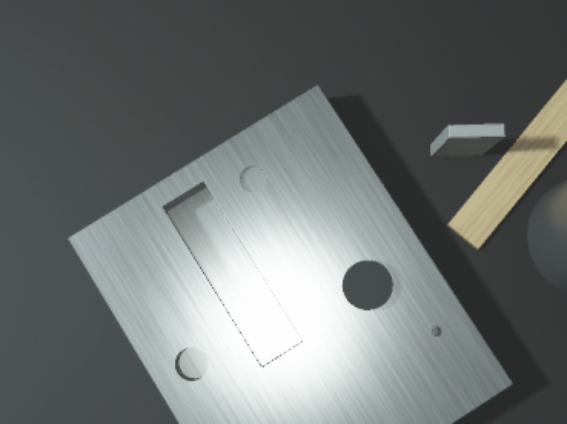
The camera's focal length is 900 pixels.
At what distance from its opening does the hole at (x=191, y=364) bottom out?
approximately 1 inch
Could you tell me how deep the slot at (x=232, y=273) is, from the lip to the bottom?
approximately 1 inch
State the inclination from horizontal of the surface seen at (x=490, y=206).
approximately 0°
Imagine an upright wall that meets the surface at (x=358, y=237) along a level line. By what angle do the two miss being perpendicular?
approximately 0°
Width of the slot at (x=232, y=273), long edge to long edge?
approximately 1 inch
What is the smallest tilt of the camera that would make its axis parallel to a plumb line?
approximately 7°
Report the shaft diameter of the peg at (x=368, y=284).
approximately 1 inch
